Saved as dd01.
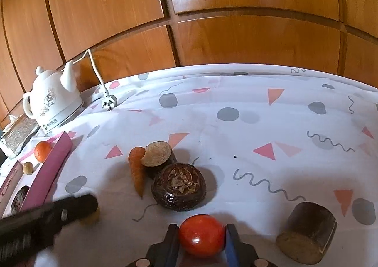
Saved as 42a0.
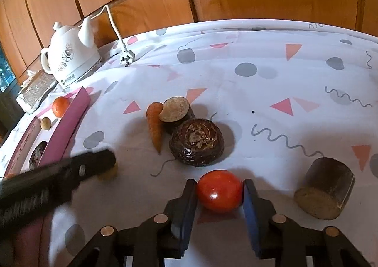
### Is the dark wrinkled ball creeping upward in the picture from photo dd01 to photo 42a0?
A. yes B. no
A. yes

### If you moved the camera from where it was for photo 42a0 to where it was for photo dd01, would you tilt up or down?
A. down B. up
B. up

